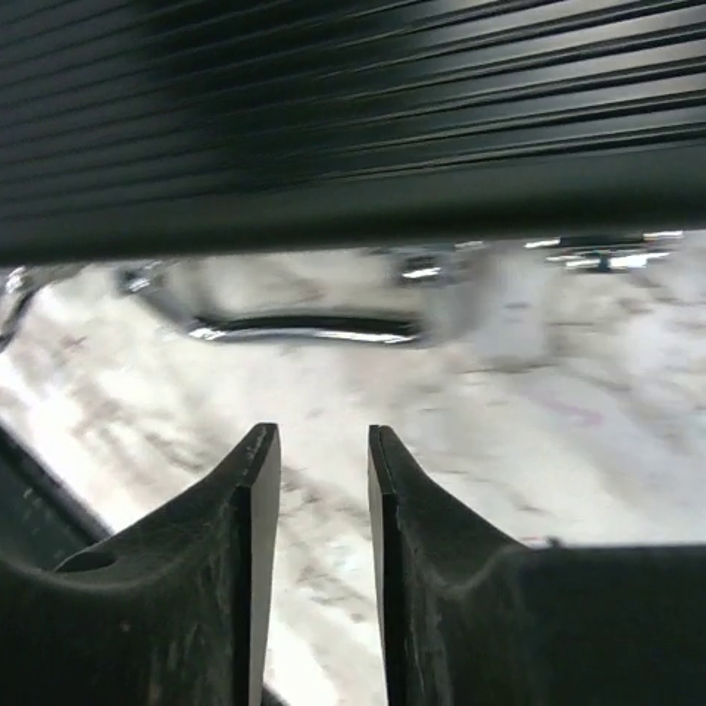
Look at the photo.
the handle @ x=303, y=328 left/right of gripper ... Left.
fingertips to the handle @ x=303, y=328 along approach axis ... 6.5 centimeters.
